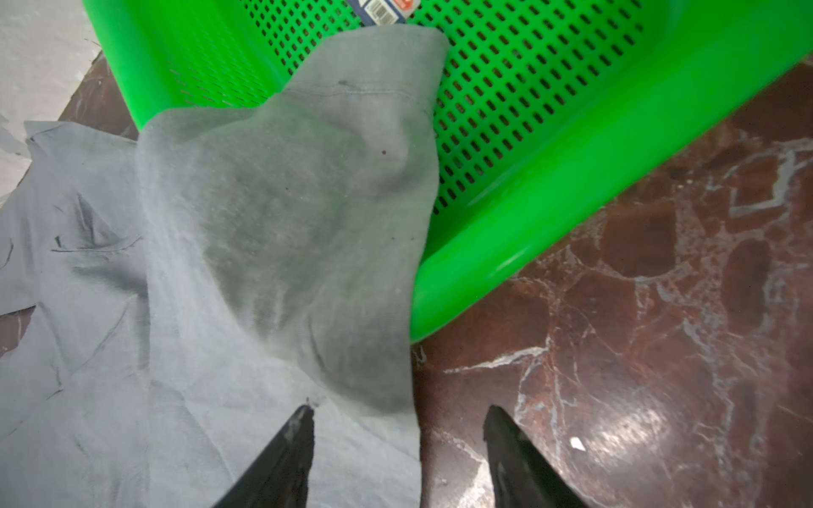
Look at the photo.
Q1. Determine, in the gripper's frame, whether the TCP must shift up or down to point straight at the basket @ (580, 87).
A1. Move up.

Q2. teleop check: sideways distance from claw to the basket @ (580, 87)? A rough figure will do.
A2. Estimate: 10 cm to the right.

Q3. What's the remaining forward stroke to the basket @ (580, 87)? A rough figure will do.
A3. Approx. 11 cm.

